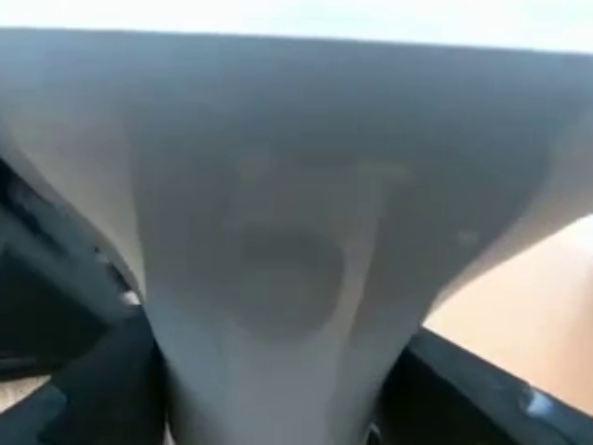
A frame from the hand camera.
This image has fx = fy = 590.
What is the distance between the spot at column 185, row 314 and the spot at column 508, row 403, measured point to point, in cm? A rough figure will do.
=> 4
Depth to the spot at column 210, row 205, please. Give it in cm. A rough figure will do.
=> 6
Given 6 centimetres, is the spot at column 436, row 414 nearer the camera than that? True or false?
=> false
